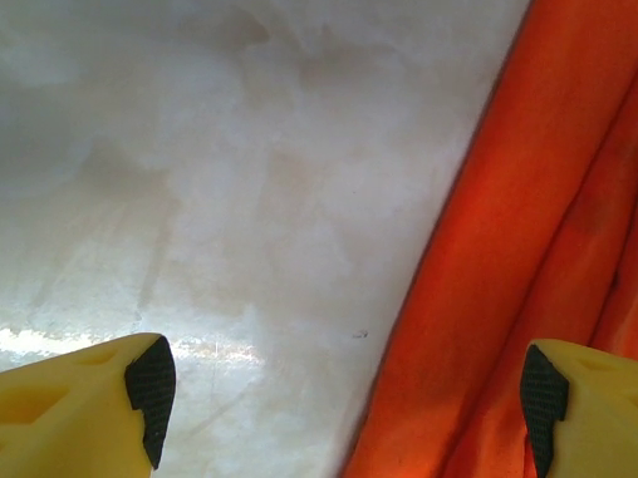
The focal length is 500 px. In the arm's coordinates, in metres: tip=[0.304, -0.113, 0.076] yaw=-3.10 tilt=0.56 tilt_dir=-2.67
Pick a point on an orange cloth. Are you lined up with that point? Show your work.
Orange cloth: pixel (607, 169)
Where the gripper would land: (240, 253)
Gap right in the picture ≈ 0.157 m
Gap up in the picture ≈ 0.011 m
Picture right, in the arm's axes = (cos(yaw), sin(yaw)) = (cos(-3.10), sin(-3.10)) = (-0.999, -0.042)
Picture up, in the arm's axes = (-sin(yaw), cos(yaw)) = (0.042, -0.999)
Move = gap right × picture right + gap up × picture up = 0.157 × (-0.999, -0.042) + 0.011 × (0.042, -0.999) = (-0.156, -0.018) m
New position = tip + move = (0.304, -0.113) + (-0.156, -0.018) = (0.148, -0.131) m
Distance to move = √((-0.156)² + (-0.018)²) = 0.157 m
Lined up (within 0.02 m)? 0.157 ≥ 0.02, so no
